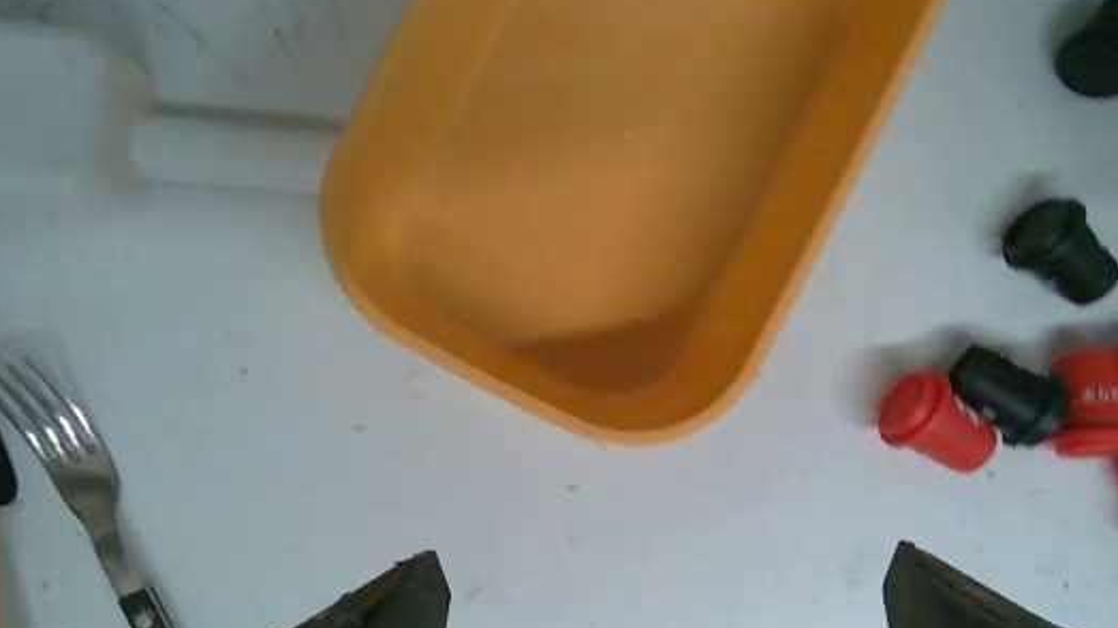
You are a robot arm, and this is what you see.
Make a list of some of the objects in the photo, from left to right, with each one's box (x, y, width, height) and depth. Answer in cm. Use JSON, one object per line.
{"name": "red plastic cap", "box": [879, 372, 119, 100], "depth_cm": 33.9}
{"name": "black plastic cap", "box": [949, 346, 120, 100], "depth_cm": 34.6}

